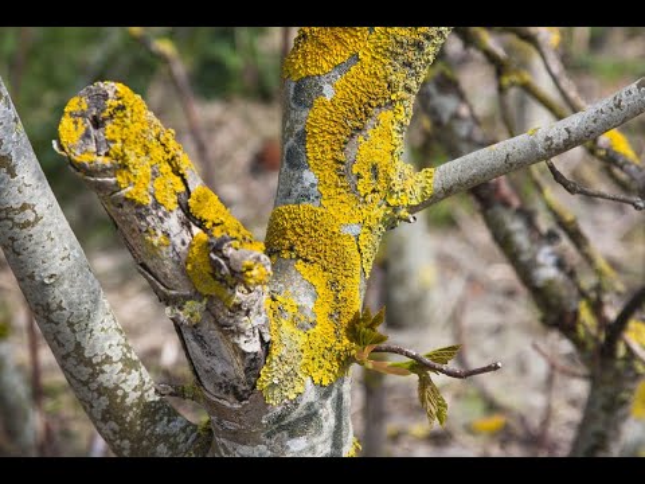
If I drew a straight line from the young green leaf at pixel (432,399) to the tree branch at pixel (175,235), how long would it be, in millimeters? 175 millimeters
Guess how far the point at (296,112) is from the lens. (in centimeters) 64.6 centimeters
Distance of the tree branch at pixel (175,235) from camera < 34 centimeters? no
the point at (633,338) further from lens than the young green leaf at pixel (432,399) yes
